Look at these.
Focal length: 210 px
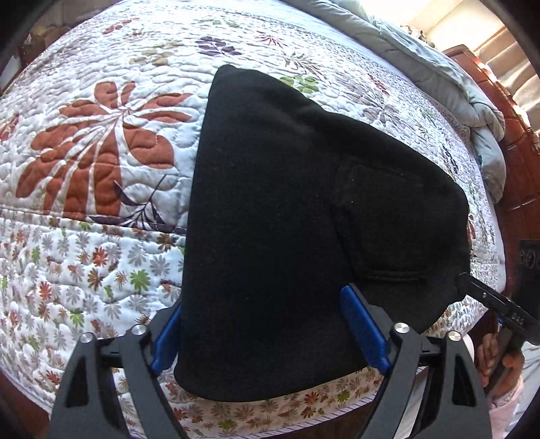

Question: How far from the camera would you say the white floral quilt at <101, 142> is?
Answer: 11.3cm

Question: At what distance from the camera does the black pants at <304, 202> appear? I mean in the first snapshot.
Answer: 11.8cm

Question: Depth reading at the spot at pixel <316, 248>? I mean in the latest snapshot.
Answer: 11.8cm

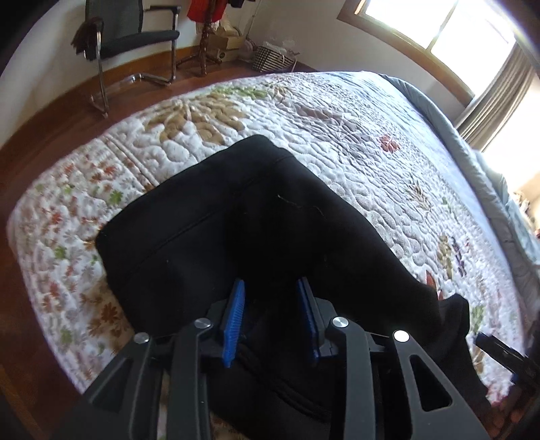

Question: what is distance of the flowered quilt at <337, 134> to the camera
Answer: 29.2cm

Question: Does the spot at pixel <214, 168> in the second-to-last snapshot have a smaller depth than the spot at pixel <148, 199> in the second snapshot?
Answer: Yep

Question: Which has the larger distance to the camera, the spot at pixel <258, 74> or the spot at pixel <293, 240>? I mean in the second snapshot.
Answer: The spot at pixel <258, 74>

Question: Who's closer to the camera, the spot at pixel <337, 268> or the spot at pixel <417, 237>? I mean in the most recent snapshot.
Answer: The spot at pixel <337, 268>

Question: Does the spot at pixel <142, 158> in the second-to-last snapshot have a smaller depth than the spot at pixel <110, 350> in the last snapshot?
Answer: Nope

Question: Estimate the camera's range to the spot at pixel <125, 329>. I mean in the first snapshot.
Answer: 9.5cm

